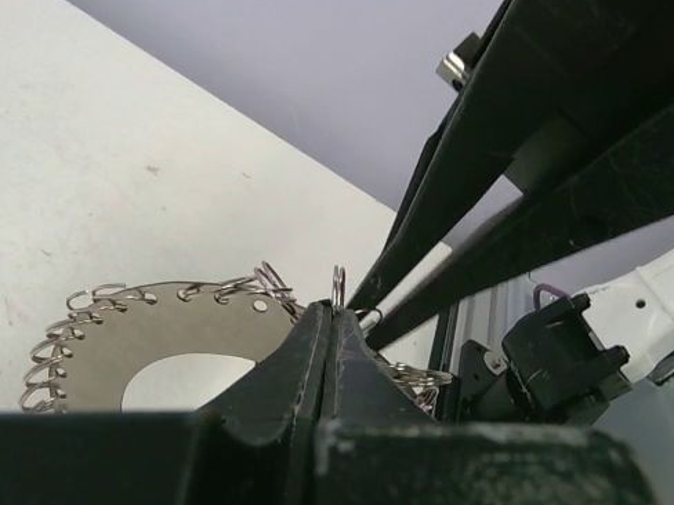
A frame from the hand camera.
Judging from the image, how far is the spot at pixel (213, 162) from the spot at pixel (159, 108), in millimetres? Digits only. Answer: 89
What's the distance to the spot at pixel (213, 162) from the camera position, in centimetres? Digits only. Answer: 56.5
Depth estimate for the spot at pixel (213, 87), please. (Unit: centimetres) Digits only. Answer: 70.2
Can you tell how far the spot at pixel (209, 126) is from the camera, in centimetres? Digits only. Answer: 60.4
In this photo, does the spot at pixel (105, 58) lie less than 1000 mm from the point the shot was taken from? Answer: yes
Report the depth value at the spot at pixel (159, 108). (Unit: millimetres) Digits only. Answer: 584
